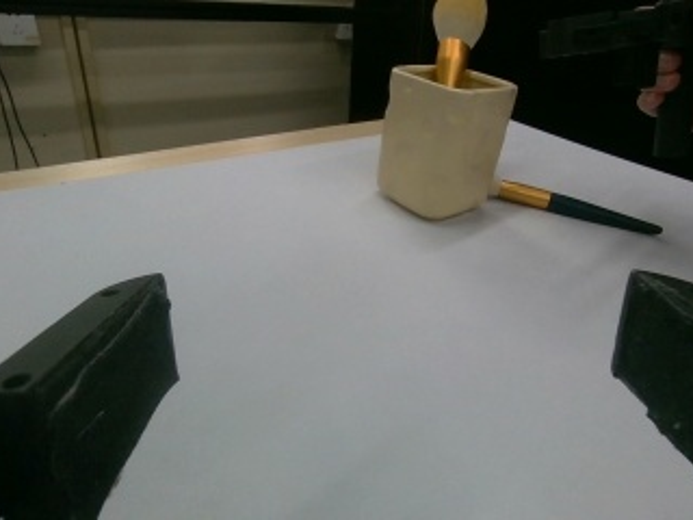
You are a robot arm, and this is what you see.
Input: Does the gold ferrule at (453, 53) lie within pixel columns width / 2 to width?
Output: yes
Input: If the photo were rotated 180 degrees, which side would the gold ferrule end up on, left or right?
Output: left
